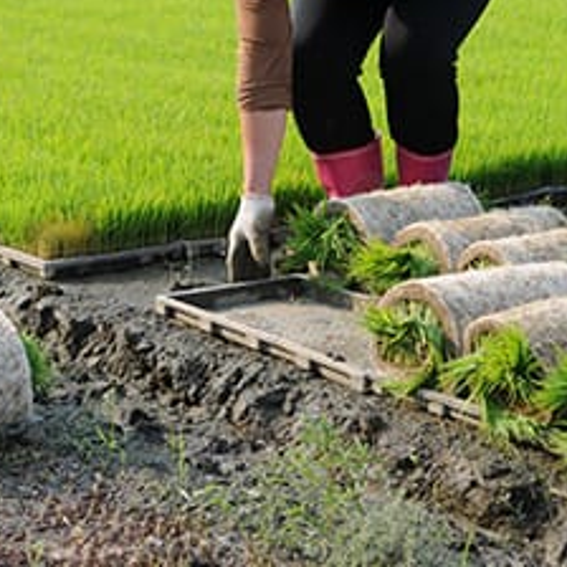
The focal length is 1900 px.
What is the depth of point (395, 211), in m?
4.582
